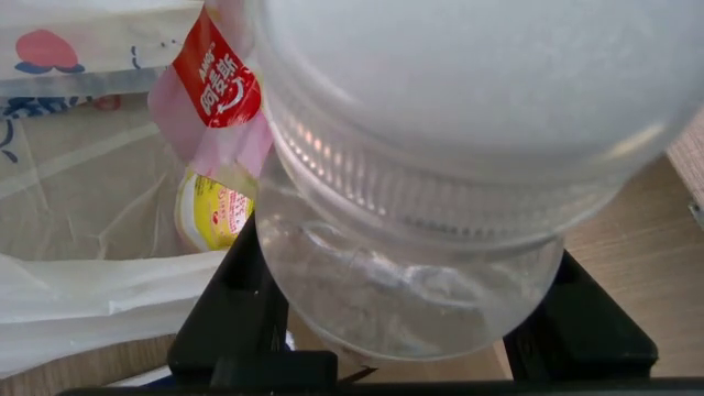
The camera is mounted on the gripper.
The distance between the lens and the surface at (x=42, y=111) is 22.1 centimeters.
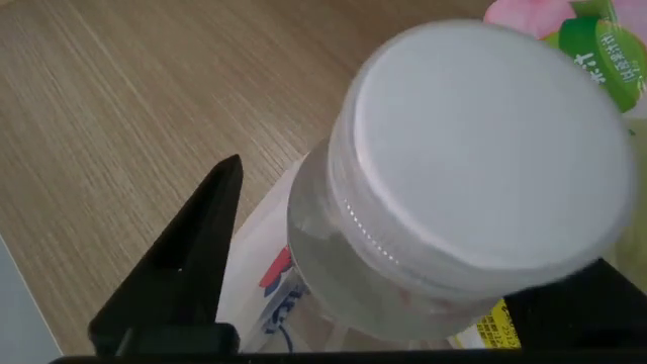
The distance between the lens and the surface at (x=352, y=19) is 28.3 centimeters.
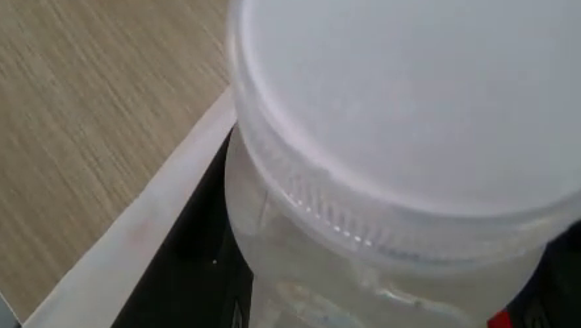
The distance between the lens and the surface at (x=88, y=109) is 25.3 centimeters.
